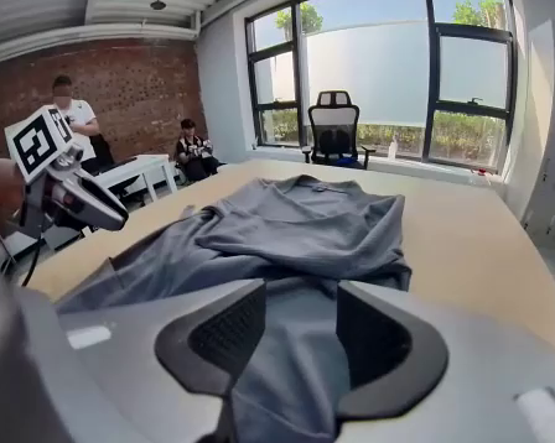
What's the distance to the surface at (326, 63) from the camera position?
about 5.8 feet
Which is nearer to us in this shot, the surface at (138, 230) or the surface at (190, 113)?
the surface at (138, 230)
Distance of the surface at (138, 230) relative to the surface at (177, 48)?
about 12.2 feet
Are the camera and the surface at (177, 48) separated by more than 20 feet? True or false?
false
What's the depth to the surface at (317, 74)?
about 6.2 feet
